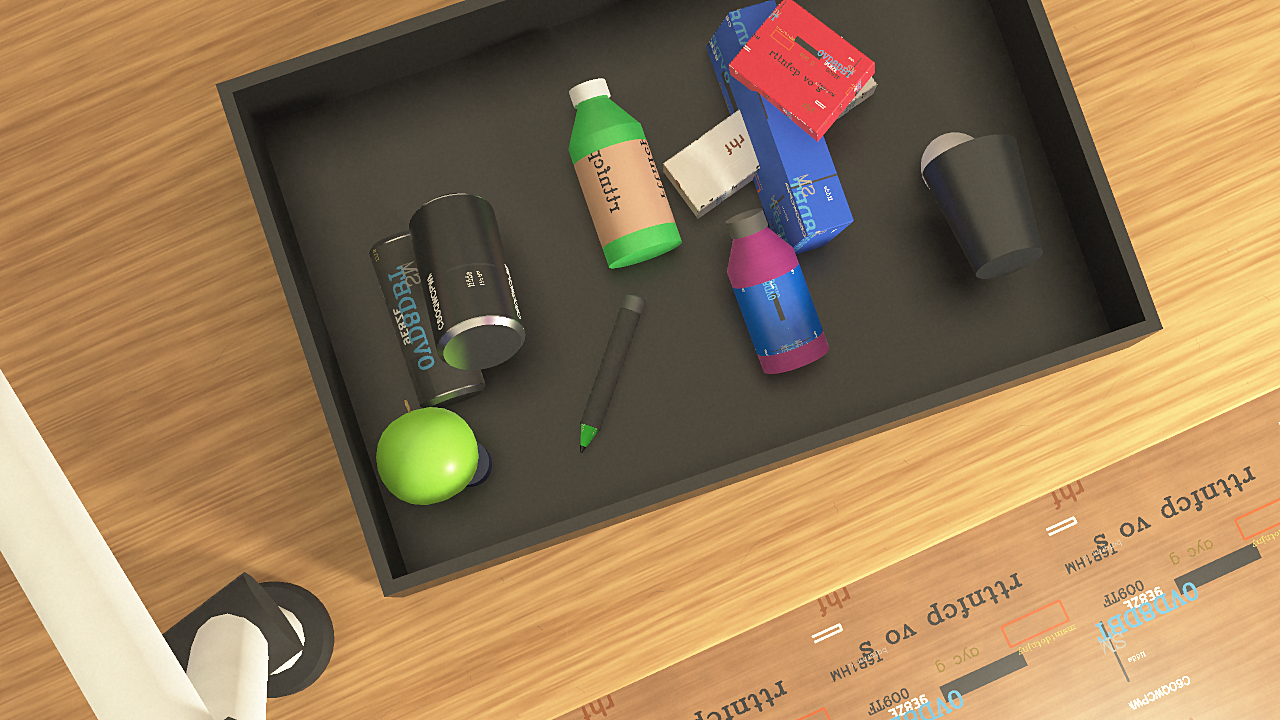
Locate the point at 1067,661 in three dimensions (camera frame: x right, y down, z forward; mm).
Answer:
(446, 315, 2365)

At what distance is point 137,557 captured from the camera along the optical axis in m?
1.764

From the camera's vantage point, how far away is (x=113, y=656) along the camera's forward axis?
119.5 cm

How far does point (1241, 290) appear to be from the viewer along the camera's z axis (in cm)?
178.0

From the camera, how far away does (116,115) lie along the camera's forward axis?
1.802 meters

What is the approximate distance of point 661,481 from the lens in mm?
1764

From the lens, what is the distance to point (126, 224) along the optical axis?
179.2 centimetres

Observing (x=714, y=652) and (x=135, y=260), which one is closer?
(x=135, y=260)

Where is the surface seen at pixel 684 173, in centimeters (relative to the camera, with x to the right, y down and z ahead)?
(3.4, -14.4, 175.5)

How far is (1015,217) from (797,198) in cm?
16.2

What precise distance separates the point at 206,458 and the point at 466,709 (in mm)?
282

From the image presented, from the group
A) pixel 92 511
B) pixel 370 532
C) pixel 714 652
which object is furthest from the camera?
pixel 714 652

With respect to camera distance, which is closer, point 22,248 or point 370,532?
point 370,532

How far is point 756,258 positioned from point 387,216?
30.1 cm

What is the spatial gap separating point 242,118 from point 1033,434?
65.4 cm

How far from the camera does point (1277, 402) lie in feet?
7.849

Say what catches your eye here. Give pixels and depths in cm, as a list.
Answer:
- bottle (773, 295): 170.9 cm
- can (466, 281): 165.1 cm

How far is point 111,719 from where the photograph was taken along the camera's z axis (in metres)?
1.186
